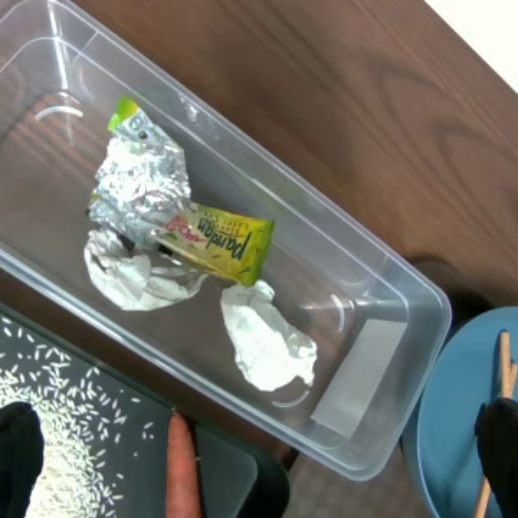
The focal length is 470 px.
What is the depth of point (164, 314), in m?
0.340
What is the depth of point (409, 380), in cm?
30.4
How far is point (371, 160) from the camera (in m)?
0.417
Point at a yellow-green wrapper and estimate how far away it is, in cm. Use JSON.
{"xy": [219, 238], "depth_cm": 32.2}
